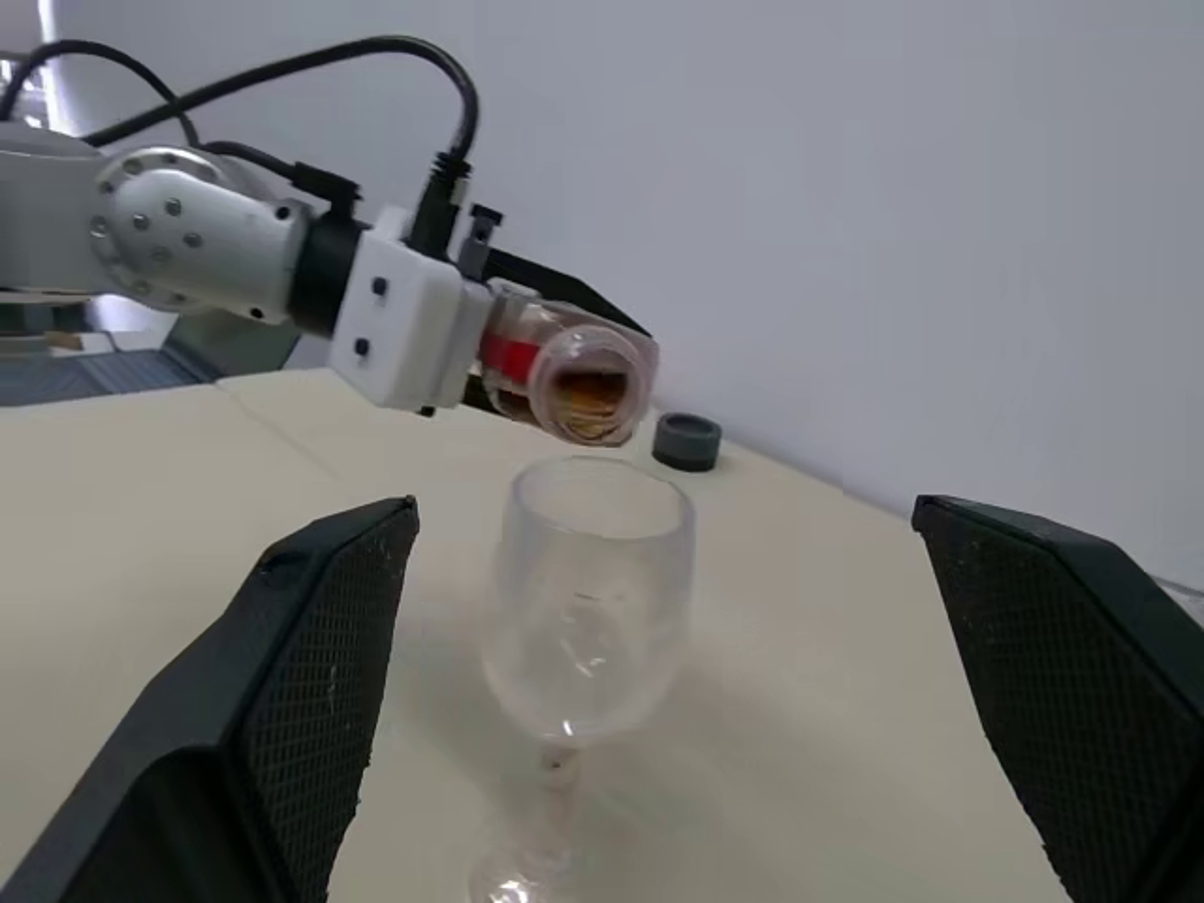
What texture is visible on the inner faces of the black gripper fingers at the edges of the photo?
The inner faces have a fine grid-like texture.
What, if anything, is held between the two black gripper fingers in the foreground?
Nothing; the fingers are open.
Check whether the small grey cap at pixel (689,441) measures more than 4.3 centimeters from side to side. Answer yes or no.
Yes.
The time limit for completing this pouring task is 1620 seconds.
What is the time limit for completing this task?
1620 seconds
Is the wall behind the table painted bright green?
No, the wall is a pale whitish grey.
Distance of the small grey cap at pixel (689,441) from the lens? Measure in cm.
About 65.4 centimeters from the camera.
